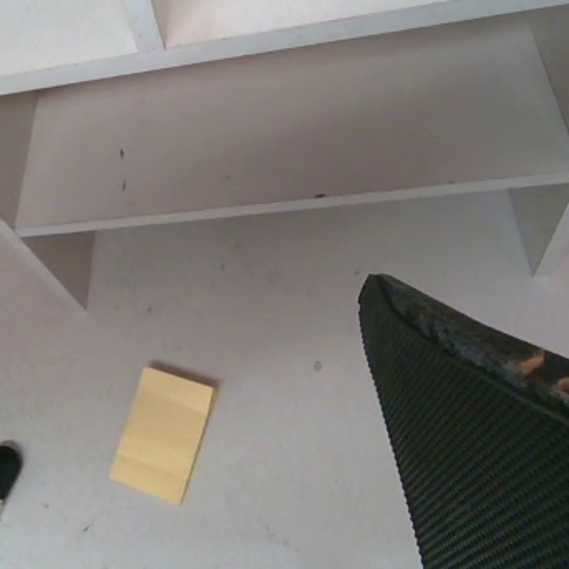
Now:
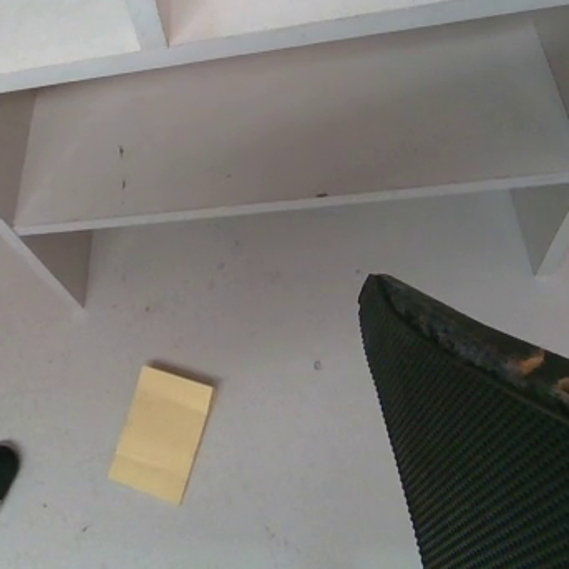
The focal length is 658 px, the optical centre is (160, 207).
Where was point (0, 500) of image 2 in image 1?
[2, 500]
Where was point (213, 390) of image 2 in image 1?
[213, 391]
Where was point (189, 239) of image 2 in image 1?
[190, 241]
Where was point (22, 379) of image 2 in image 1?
[24, 380]
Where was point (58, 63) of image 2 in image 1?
[58, 66]
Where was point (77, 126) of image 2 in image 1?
[78, 129]
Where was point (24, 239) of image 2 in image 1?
[25, 241]
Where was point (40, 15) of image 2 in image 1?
[40, 19]
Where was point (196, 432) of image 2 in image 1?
[196, 432]
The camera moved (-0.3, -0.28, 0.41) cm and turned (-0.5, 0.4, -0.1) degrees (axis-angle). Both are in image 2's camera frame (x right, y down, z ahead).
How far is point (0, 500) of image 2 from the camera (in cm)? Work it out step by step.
Same point in image 1: (2, 500)
Lens distortion: small
Without the rotation = (2, 500) rotated by (0.5, -0.4, 0.1) degrees = (-3, 493)
Parallax in y = 493 - 500 = -7 px, too small to triangulate
Depth: about 43.3 cm
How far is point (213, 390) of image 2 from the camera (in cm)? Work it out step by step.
Same point in image 1: (213, 391)
Lens distortion: small
Without the rotation = (213, 391) rotated by (0.5, -0.4, 0.1) degrees = (208, 385)
Parallax in x = 208 - 213 = -5 px, too small to triangulate
Depth: about 43.1 cm
